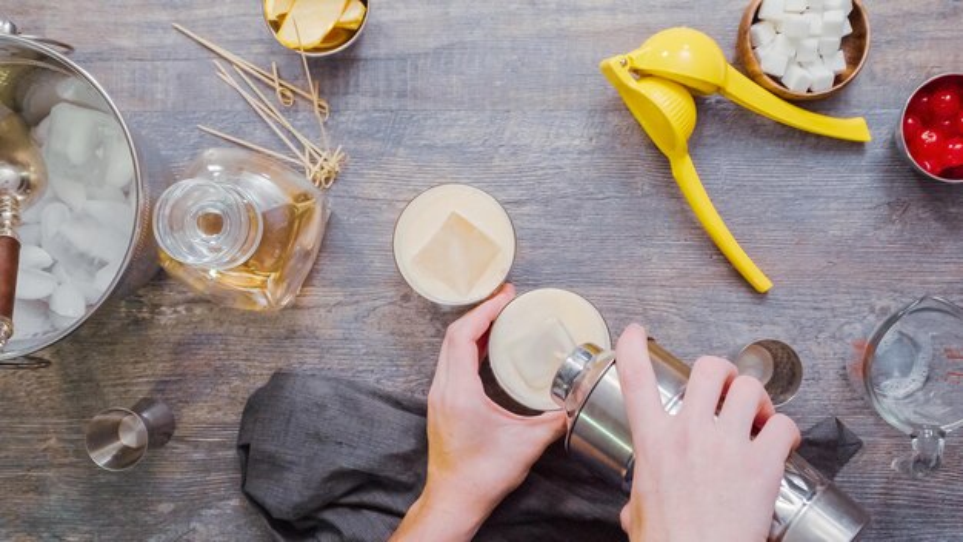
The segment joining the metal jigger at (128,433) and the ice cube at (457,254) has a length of 267 mm.
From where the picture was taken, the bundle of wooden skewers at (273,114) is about 958 mm away.
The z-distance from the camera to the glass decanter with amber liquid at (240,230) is 854 mm.
